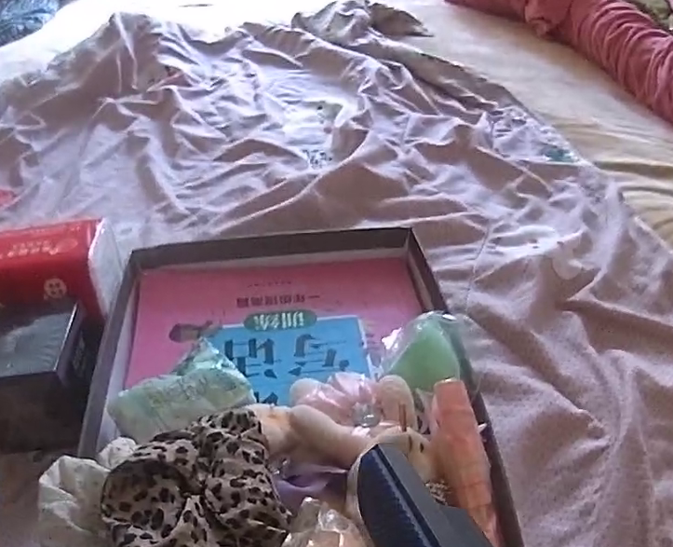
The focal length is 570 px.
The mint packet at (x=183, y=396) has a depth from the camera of 31.3 cm.
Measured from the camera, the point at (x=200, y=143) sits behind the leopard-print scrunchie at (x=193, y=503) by 42.0 cm.
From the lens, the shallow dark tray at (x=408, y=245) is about 45.5 cm away.
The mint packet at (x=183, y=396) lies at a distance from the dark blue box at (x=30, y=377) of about 9.2 cm.
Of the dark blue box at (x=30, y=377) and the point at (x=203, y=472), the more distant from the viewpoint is the dark blue box at (x=30, y=377).
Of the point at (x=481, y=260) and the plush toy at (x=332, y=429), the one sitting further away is the point at (x=481, y=260).
